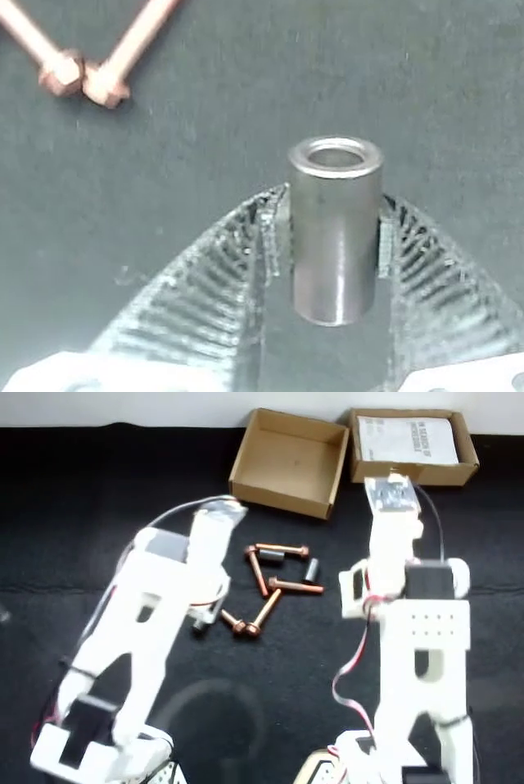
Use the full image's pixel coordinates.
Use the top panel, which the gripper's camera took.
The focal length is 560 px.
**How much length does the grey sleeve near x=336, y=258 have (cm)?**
Roughly 4.1 cm.

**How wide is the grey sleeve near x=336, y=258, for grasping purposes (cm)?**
Something like 1.8 cm.

